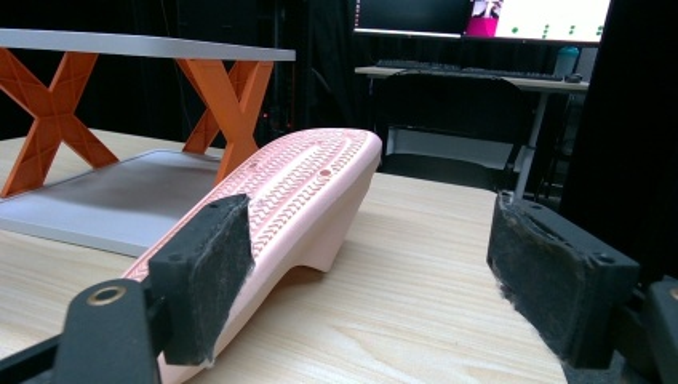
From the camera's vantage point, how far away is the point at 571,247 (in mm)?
69

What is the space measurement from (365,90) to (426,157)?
0.879 m

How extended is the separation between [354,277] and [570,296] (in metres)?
0.228

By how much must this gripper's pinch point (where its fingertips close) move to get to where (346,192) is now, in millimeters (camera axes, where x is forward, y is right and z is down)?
(147, -3, -6)

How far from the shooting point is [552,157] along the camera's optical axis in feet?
6.138

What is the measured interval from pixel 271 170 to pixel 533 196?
209.2cm

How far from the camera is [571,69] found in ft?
5.354

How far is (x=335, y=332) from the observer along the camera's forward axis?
0.230m

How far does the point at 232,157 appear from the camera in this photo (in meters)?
0.329

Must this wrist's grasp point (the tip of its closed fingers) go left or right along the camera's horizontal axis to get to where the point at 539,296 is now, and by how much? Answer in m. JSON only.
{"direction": "right", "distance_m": 0.036}

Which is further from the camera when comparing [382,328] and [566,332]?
[382,328]

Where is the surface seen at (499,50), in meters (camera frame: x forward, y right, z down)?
(1.802, 0.841, -0.736)

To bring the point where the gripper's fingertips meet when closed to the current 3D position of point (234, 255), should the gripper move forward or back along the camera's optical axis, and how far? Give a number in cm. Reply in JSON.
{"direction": "back", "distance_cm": 2.5}

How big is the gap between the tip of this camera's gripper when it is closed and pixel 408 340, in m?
0.151

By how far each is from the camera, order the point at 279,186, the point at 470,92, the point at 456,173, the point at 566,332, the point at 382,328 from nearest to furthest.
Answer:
1. the point at 566,332
2. the point at 382,328
3. the point at 279,186
4. the point at 470,92
5. the point at 456,173

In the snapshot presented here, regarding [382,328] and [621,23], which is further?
[621,23]

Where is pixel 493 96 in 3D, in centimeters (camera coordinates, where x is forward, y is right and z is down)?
(88.7, 39.7, -24.3)

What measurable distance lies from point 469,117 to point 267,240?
2.832ft

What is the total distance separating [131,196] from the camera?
1.269 ft

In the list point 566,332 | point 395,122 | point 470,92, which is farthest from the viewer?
point 395,122

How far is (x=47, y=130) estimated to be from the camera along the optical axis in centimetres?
38.7

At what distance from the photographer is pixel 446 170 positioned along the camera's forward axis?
49.75 inches

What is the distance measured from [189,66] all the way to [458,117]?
83.1cm

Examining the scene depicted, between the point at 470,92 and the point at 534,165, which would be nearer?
the point at 470,92

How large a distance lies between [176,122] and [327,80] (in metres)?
0.857

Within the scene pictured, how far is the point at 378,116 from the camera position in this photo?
1027 mm

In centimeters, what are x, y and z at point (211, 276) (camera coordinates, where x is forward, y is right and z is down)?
(7.4, -2.7, 1.8)
